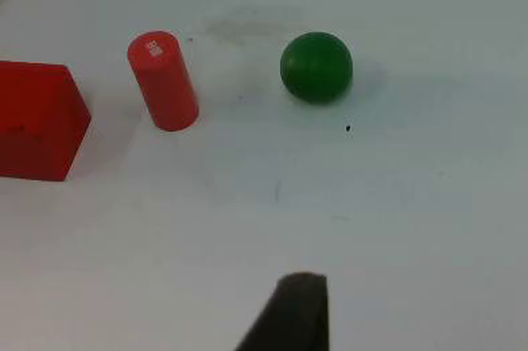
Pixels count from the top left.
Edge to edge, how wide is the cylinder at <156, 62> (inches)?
1 inch.
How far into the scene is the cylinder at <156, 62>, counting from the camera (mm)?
450 millimetres.
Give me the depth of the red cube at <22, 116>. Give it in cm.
44 centimetres.
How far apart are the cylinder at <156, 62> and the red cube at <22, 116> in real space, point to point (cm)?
7 centimetres.
